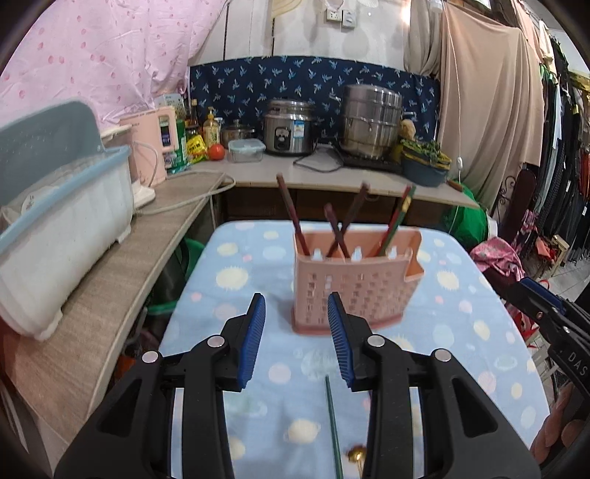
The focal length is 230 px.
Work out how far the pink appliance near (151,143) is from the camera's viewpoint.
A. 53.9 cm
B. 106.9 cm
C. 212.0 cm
A. 53.9 cm
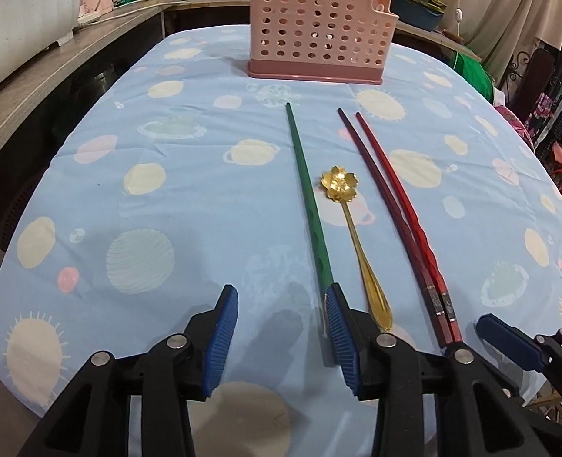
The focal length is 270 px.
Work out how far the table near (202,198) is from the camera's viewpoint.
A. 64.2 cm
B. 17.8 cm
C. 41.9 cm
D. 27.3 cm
B. 17.8 cm
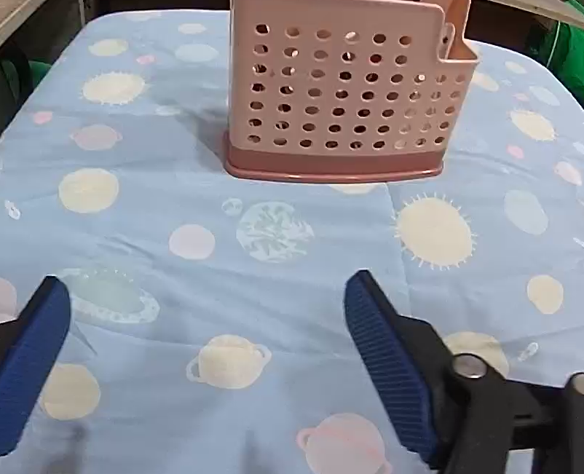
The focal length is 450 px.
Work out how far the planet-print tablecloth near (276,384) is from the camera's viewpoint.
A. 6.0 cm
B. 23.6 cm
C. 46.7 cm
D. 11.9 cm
B. 23.6 cm
